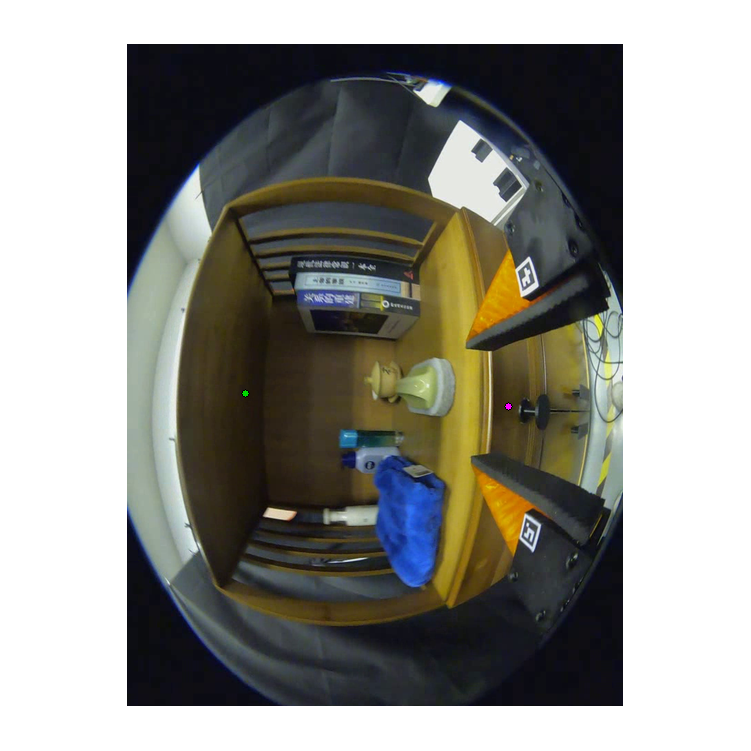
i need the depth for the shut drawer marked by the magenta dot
Maybe 20.5 cm.
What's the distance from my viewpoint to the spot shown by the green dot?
About 40.1 cm.
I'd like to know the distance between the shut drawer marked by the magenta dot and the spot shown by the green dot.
Looks like 52.0 cm.
